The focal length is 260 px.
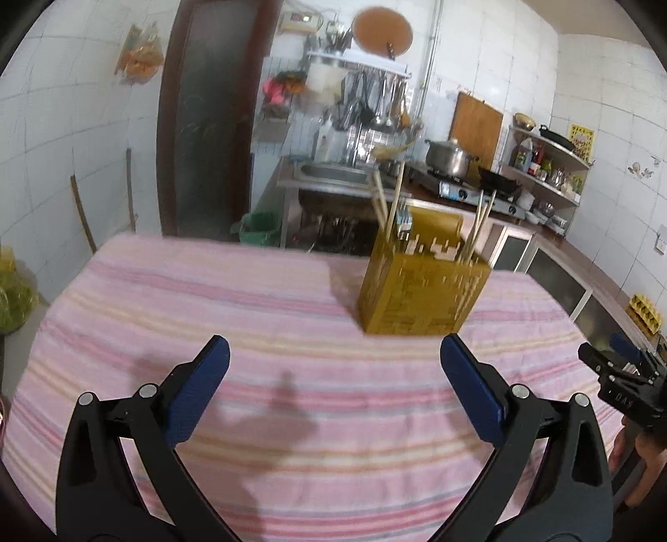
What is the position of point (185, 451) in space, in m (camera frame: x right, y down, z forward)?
(-0.131, 0.165, 0.154)

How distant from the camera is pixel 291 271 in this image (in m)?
0.418

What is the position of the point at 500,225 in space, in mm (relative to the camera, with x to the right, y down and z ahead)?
(936, -225, 1209)

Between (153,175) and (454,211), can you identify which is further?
(153,175)

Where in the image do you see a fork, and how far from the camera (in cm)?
[403, 217], 31.6 cm

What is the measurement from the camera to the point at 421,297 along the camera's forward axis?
1.009 feet

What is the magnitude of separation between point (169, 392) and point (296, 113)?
150.5 centimetres

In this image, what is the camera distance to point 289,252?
1.526 feet

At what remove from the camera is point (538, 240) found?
48.07 inches

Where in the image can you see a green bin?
(261,225)

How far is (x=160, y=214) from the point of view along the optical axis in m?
1.445

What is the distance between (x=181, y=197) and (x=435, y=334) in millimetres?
1670

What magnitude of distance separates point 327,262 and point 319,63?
3.806 ft

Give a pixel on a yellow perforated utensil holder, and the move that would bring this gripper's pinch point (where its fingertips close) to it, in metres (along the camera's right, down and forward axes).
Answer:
[421, 288], offset (0.107, -0.007, 0.169)

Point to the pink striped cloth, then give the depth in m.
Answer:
(209, 317), 0.297 m

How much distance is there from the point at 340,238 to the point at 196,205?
3.167 feet

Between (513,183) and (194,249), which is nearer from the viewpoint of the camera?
(194,249)

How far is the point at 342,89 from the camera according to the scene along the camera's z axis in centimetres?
114.9

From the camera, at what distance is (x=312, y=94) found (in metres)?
1.102

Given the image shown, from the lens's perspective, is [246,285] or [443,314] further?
[246,285]

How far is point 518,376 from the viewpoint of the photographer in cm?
28.8
